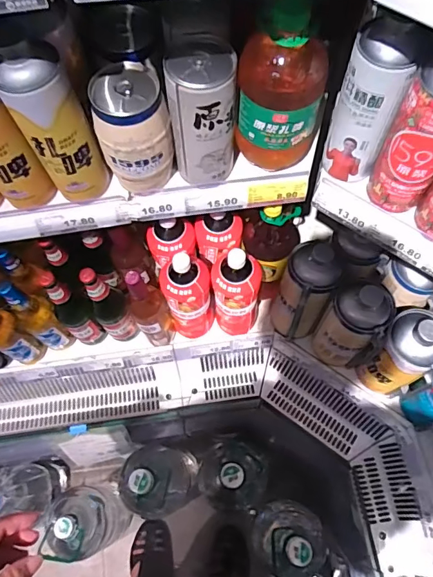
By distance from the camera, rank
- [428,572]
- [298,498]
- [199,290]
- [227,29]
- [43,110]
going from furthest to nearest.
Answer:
1. [298,498]
2. [428,572]
3. [199,290]
4. [227,29]
5. [43,110]

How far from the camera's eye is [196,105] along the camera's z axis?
1.696 ft

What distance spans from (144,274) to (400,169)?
0.53m

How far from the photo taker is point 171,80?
1.659 feet

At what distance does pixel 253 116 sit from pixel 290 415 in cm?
71.1

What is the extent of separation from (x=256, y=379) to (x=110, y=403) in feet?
1.16

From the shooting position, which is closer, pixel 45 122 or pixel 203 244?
pixel 45 122

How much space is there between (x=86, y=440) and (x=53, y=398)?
18.0 cm

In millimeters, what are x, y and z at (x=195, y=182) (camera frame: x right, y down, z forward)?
(-31, -157, 652)

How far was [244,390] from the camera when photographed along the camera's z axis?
104.4cm

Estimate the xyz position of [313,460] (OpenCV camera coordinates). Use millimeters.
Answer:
(225, 399, 1023)

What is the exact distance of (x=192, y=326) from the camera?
938 mm

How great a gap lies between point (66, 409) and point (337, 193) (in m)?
0.81

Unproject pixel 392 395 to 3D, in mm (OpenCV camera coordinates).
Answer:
(369, 224, 926)

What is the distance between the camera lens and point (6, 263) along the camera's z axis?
31.21 inches

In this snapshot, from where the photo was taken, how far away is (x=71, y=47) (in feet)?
1.75

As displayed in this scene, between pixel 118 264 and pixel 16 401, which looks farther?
pixel 16 401

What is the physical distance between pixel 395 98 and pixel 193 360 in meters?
0.71

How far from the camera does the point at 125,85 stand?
1.705 ft

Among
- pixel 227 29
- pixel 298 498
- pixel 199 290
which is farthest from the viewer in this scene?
pixel 298 498

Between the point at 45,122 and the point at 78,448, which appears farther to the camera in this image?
the point at 78,448

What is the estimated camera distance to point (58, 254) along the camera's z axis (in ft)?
2.69

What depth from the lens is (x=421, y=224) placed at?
62.1 centimetres
